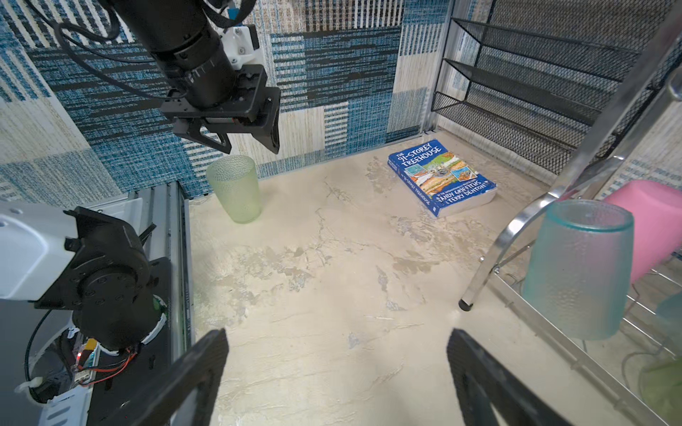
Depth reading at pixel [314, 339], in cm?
29.8 cm
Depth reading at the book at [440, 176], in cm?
50.0 cm
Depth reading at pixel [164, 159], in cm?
50.3 cm
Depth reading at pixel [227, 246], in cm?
40.3 cm
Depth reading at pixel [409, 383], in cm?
26.5 cm
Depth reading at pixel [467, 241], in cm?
41.2 cm
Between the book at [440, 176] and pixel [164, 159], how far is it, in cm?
57.8 cm
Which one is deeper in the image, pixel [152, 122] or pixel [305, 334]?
Pixel [152, 122]
